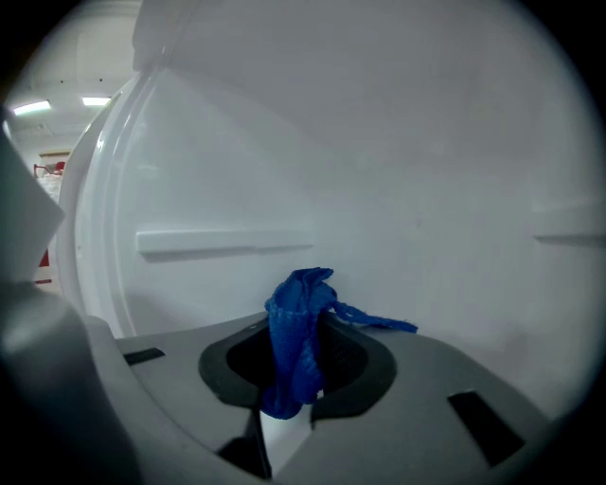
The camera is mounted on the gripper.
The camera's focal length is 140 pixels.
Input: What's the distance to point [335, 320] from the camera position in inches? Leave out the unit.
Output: 3.4
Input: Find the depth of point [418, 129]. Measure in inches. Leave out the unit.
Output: 3.4
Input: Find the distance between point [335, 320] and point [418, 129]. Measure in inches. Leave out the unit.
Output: 6.7
